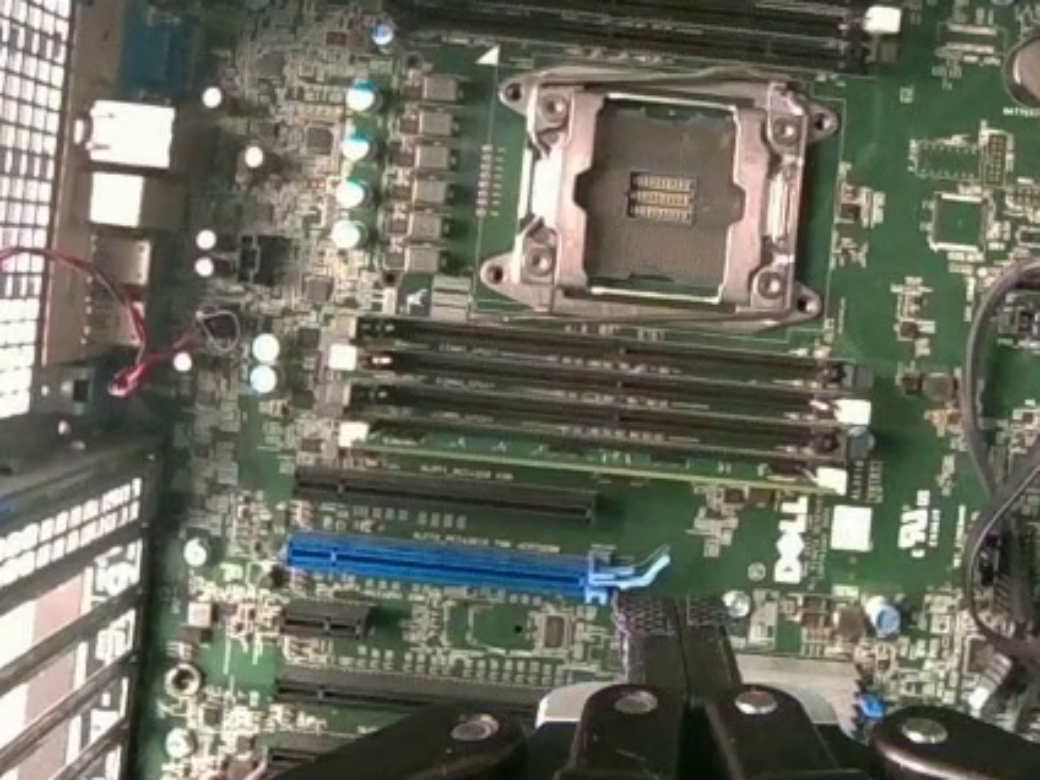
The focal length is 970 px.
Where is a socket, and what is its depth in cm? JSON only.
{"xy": [653, 185], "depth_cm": 29.4}
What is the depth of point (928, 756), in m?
0.100
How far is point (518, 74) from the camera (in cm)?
29.7
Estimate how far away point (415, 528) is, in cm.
29.5
